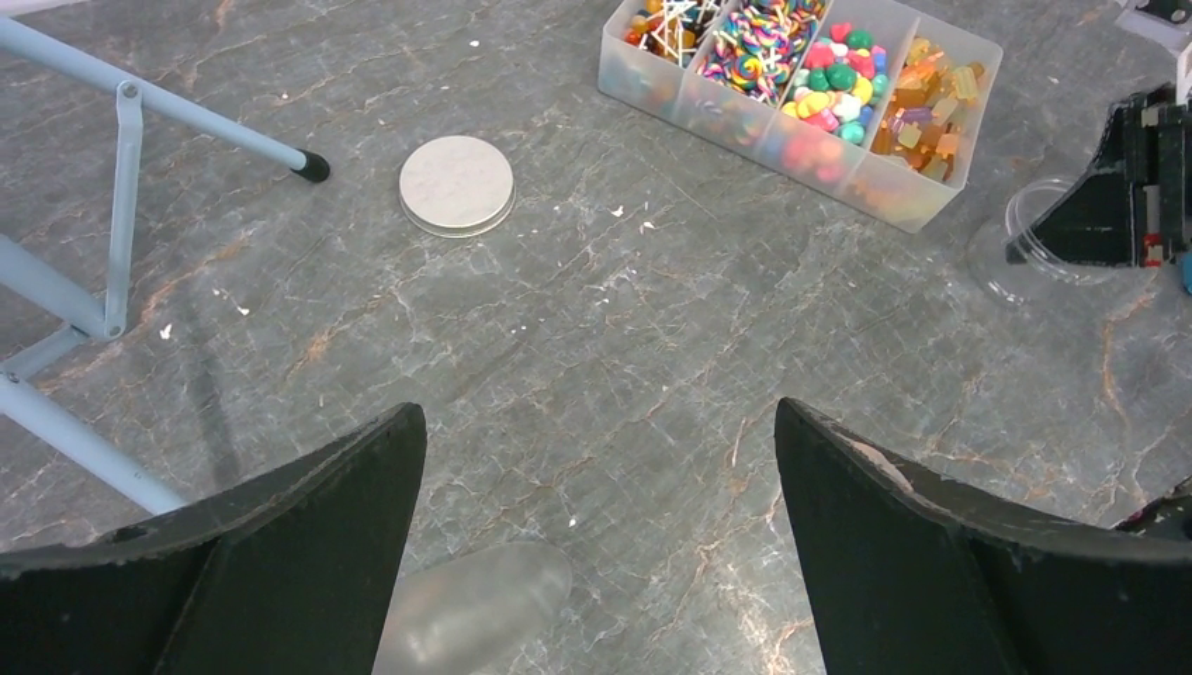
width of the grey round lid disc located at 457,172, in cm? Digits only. 8.1
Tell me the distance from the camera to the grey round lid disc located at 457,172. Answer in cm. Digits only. 44.7
